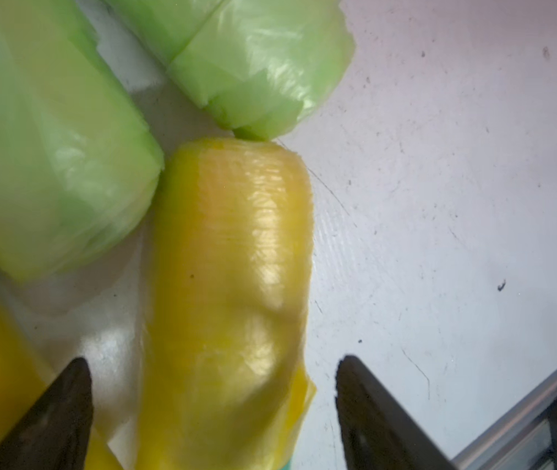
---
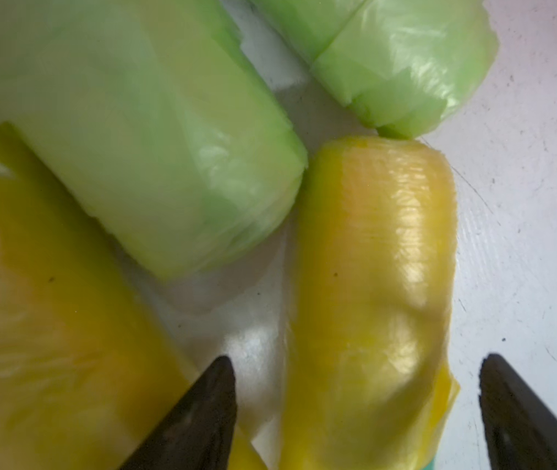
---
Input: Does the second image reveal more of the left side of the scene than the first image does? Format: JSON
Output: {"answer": "yes"}
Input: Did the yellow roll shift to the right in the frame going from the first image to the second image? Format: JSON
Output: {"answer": "yes"}
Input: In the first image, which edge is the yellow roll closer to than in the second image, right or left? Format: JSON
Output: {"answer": "left"}
